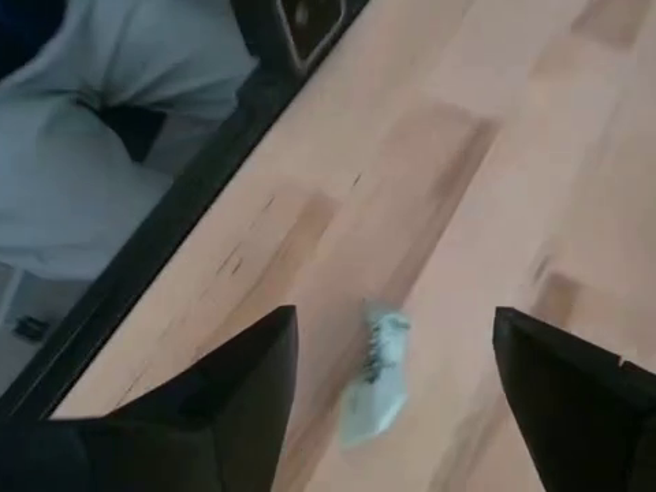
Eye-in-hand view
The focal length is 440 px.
### how far apart the black frame rail at (175, 234) and pixel (375, 413)
Use millimetres. Number only.
115

### how far apart the sachet at (377, 376) and pixel (410, 62)
Use millimetres. Number only.
158

### how far apart pixel (603, 105) and pixel (171, 204)
Use millimetres. Number only.
202

### how far apart pixel (155, 279) and pixel (261, 271)
Use millimetres. Number only.
45

### Say the depth of the sachet at (377, 376). Use millimetres. Number only.
144

### I want to know how far pixel (375, 413) is from the camera. Use millimetres. Number only.
138

### is pixel (571, 294) behind pixel (171, 204) depth-wise
No.

